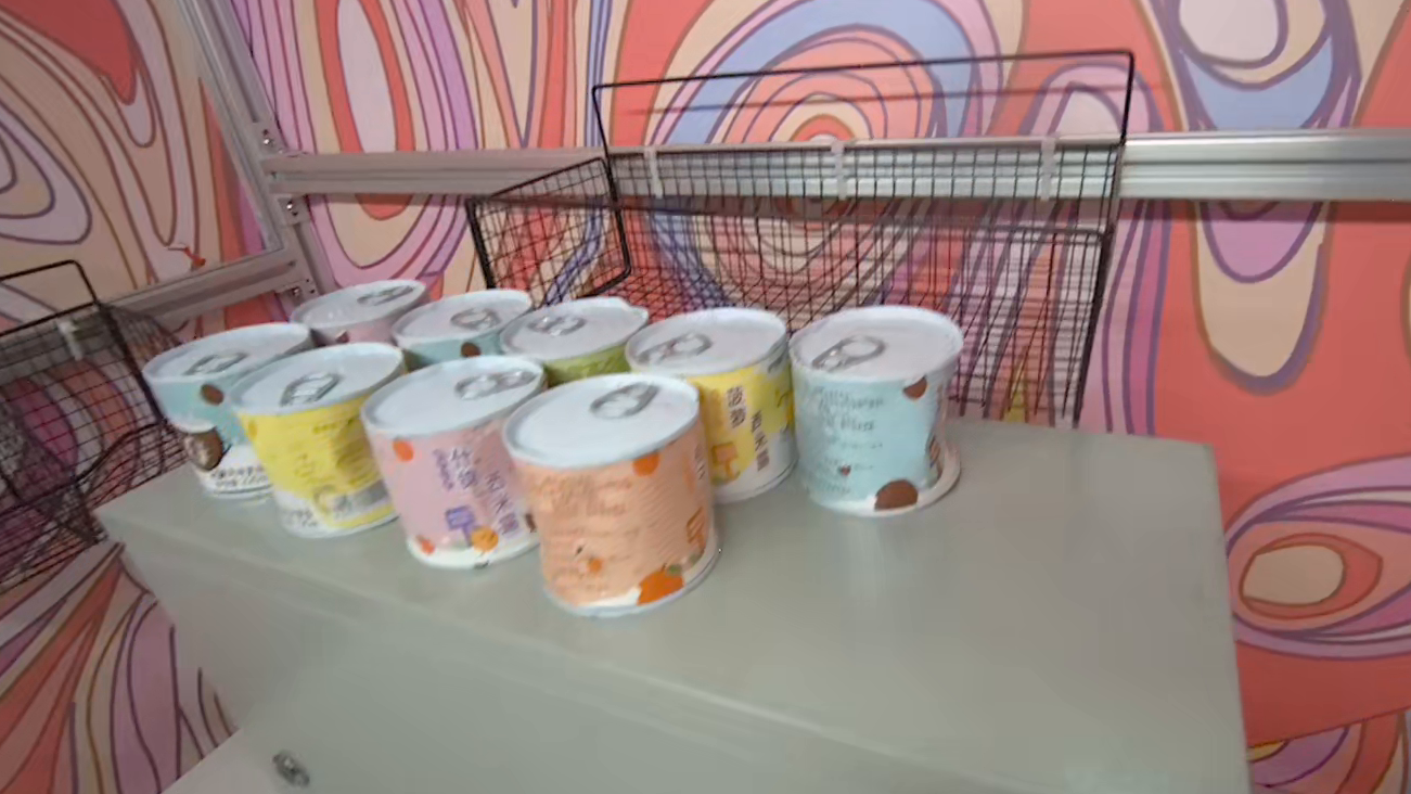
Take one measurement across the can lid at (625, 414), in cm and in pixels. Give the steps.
Physical size ≈ 7.3 cm
Opposite edges: (505, 440), (699, 399)
Size in the image = sqrt((699 - 505)^2 + (440 - 399)^2) = 198 px
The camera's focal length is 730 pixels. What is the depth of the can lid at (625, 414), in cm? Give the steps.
Depth = focal length * physical size / size in the image = 730 * 7.3 / 198 = 26.9 cm
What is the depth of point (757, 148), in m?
0.51
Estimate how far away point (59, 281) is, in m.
0.62
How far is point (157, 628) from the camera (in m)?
0.72
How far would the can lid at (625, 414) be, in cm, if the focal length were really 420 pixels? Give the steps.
Depth = focal length * physical size / size in the image = 420 * 7.3 / 198 = 15.5 cm
